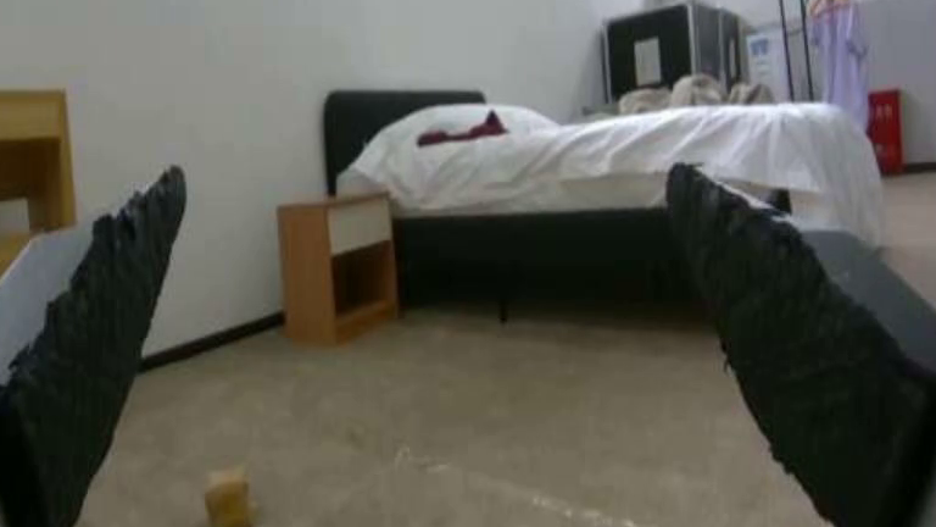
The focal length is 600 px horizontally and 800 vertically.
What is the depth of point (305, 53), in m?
2.990
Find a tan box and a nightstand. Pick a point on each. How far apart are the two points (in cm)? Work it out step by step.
Tan box: pixel (228, 500), depth ~ 116.8 cm
Nightstand: pixel (339, 265), depth ~ 248.8 cm
Difference across the image ~ 26.1 cm
Depth difference = 248.8 - 116.8 = 132.0 cm
Straight-line distance = sqrt(difference across the image**2 + depth difference**2) = sqrt(26.1**2 + 132.0**2) = 134.6 cm
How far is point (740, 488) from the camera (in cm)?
109.2
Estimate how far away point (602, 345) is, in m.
1.930
